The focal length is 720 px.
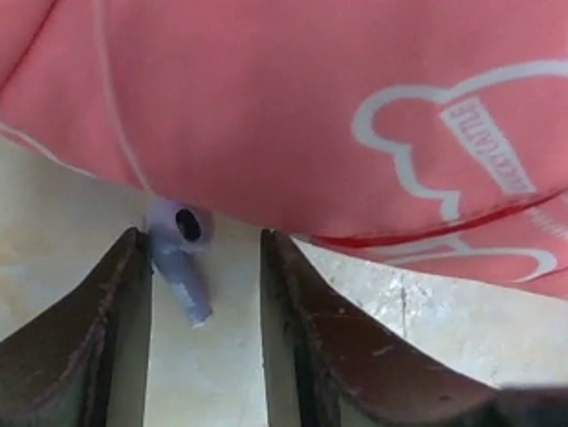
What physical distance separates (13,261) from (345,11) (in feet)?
0.35

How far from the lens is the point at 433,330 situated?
0.17m

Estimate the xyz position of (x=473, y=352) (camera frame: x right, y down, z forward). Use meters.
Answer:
(0.042, 0.031, 0.169)

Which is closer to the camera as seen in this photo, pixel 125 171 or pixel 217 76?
pixel 217 76

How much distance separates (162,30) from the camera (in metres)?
0.07

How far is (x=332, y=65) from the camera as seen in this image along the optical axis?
0.07m

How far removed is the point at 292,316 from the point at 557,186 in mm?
38

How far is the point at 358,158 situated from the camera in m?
0.09

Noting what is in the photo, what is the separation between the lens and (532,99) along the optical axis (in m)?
0.08

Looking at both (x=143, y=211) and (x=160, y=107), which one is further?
(x=143, y=211)

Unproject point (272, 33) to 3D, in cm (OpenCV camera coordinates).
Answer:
(-0.1, -1.8, 7.1)

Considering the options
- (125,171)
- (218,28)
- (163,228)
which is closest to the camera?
(218,28)

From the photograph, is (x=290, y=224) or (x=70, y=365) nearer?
(x=70, y=365)

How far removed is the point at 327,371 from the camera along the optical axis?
0.08 metres

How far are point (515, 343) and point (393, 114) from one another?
10.7 centimetres

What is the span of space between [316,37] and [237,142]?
0.069ft

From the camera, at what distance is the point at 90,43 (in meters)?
0.08

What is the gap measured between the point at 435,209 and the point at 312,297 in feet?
0.08

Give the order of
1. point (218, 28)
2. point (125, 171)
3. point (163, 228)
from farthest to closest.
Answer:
point (163, 228) > point (125, 171) > point (218, 28)

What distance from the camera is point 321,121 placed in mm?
81

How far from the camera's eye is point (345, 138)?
8.3 cm

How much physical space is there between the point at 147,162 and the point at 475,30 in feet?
0.16

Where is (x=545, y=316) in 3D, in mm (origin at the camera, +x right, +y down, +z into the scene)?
(58, 23, 170)
